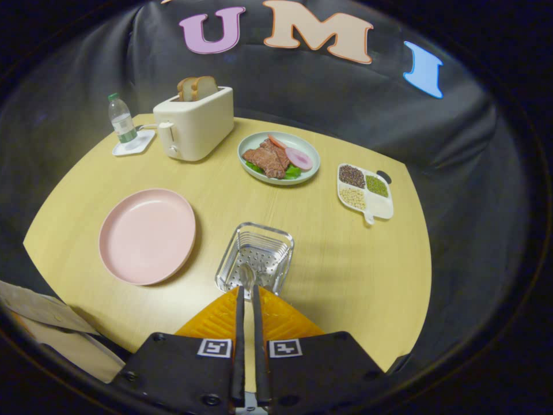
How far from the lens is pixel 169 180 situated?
380mm

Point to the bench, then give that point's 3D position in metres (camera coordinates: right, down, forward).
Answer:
[342,271], at (0.121, 0.128, 0.306)

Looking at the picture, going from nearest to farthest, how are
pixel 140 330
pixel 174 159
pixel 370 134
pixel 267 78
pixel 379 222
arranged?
pixel 140 330 < pixel 379 222 < pixel 174 159 < pixel 267 78 < pixel 370 134

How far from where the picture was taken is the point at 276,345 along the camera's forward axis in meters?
0.059

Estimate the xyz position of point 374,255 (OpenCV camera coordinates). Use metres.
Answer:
(0.199, 0.105, 0.332)

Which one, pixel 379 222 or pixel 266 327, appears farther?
pixel 379 222

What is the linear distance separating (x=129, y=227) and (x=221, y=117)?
372 mm

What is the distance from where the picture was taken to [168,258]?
26.7cm

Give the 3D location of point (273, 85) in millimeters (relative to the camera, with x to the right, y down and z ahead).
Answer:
(7, -502, 538)

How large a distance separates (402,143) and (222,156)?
0.633 meters

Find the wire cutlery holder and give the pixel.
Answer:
(256, 256)

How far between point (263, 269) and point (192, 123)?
35.4 centimetres

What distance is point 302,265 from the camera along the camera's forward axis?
0.999 feet

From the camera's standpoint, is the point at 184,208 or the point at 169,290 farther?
the point at 184,208

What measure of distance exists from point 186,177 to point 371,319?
0.512m

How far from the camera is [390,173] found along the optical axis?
50.9cm

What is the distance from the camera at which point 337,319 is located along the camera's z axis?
25.0 cm

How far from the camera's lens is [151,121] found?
55.4 centimetres

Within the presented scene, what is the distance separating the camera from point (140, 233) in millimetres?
284
